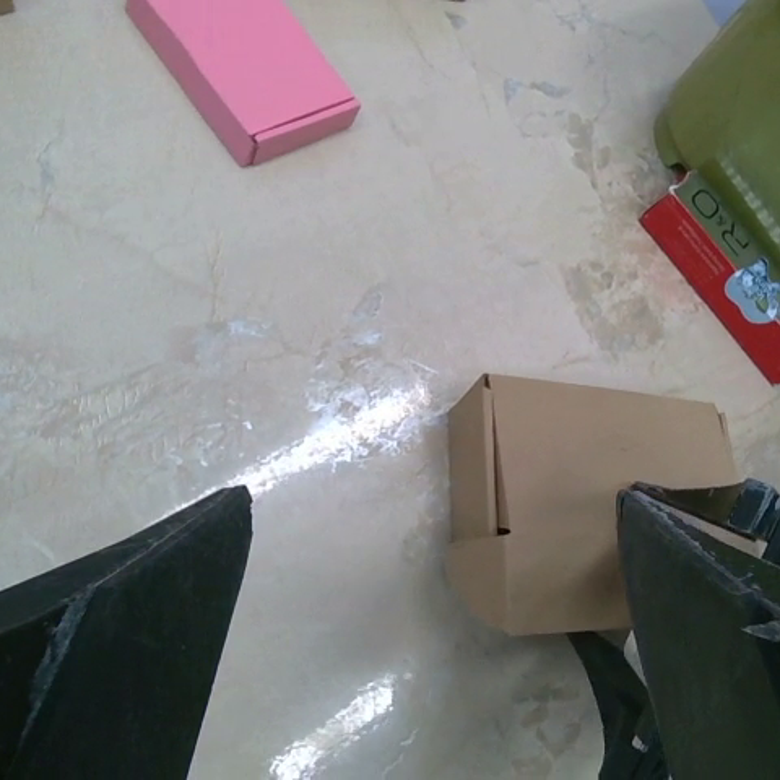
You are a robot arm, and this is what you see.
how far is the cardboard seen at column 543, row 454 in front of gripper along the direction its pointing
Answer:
about 12.8cm
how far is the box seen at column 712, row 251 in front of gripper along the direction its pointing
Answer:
about 33.8cm
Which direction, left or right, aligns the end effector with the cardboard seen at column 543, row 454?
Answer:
right
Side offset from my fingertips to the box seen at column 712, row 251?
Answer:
right 20.7cm
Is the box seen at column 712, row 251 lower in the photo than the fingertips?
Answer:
no
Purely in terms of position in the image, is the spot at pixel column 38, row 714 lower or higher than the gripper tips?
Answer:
lower
